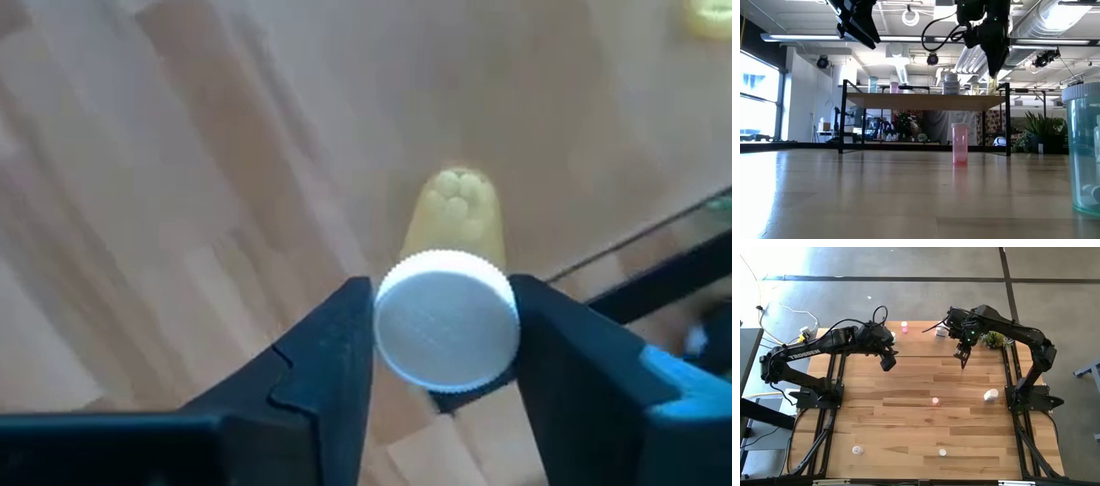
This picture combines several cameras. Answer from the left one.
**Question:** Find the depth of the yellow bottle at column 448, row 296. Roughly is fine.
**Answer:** 0.09 m.

